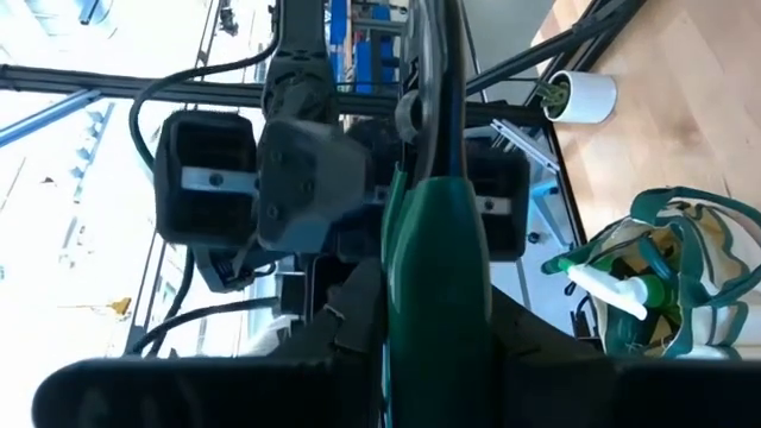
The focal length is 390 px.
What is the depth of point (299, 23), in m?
0.277
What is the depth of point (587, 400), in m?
0.043
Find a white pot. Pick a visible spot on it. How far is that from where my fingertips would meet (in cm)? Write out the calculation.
Where the fingertips would meet: at (416, 276), depth ~ 10.9 cm
White pot: at (590, 105), depth ~ 56.3 cm
Ahead = object depth - fingertip depth = 56.3 - 10.9 = 45.4 cm
Right of the fingertips ~ 30.0 cm
Down from the fingertips ~ -17.4 cm
Straight-line distance = sqrt(ahead**2 + right**2 + down**2) = sqrt(45.4**2 + 30.0**2 + (-17.4)**2) = 57.1 cm
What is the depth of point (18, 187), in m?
2.272
